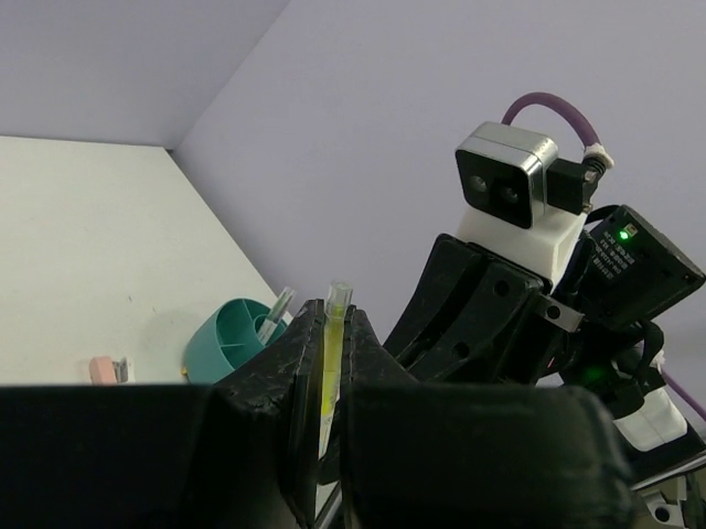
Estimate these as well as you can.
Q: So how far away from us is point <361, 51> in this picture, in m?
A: Approx. 0.755 metres
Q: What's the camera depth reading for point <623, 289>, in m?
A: Approx. 0.239 metres
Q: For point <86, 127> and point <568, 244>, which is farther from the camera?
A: Point <86, 127>
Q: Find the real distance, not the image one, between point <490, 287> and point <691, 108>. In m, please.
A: Approx. 0.614 metres
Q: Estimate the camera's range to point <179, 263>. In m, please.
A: Approx. 0.712 metres
